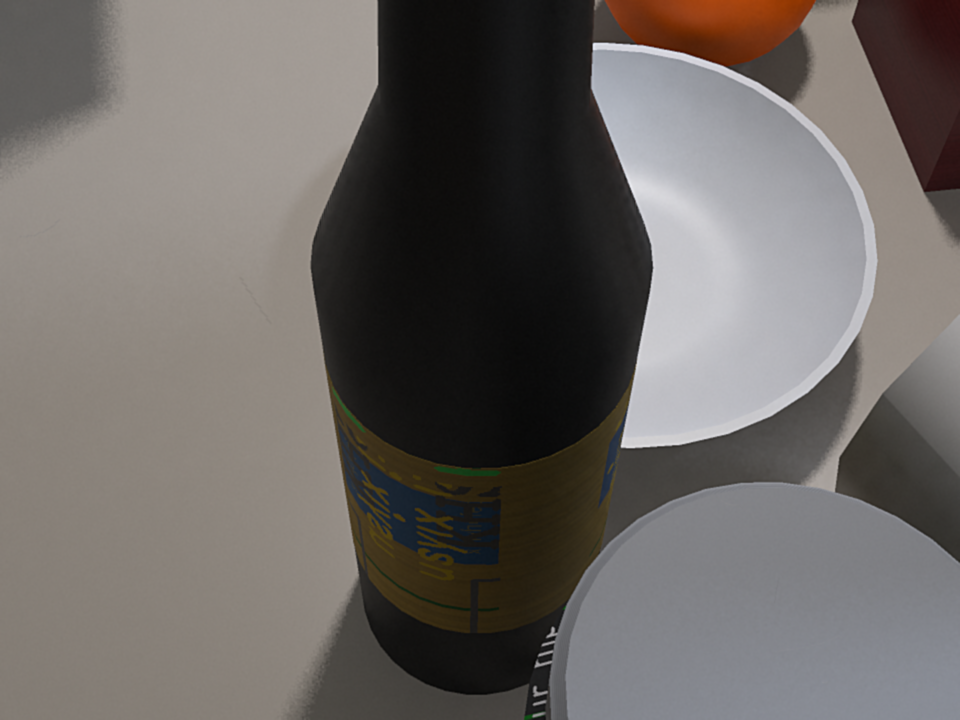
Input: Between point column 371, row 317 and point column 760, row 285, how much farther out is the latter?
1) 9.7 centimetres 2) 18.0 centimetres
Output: 2
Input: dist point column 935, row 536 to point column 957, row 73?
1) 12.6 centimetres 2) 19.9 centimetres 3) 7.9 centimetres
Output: 2
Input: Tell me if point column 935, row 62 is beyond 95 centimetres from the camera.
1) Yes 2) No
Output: 2
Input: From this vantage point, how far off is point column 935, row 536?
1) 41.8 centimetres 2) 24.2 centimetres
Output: 2
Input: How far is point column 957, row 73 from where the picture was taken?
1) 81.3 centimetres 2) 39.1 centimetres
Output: 2
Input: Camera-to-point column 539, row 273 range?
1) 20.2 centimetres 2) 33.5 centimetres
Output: 1
